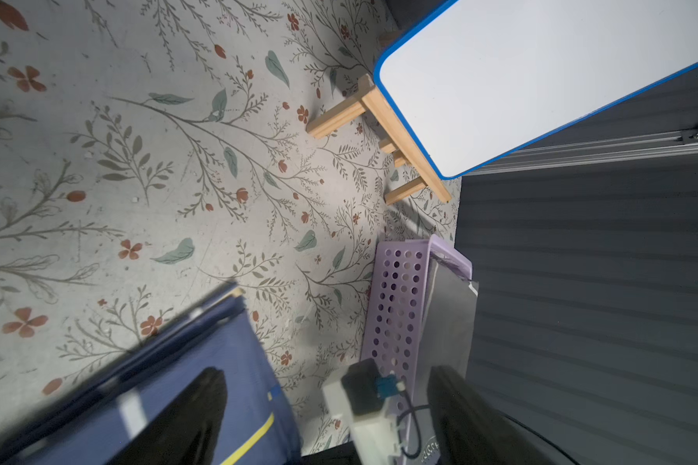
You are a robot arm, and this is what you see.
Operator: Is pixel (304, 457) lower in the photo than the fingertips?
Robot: Yes.
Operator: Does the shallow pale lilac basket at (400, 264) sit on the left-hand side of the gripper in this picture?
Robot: No
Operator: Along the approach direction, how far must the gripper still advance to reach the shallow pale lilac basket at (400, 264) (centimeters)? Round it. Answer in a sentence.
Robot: Looking down the gripper's axis, the fingertips are behind the shallow pale lilac basket at (400, 264) by 24 cm.
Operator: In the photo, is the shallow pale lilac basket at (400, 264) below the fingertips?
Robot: No.
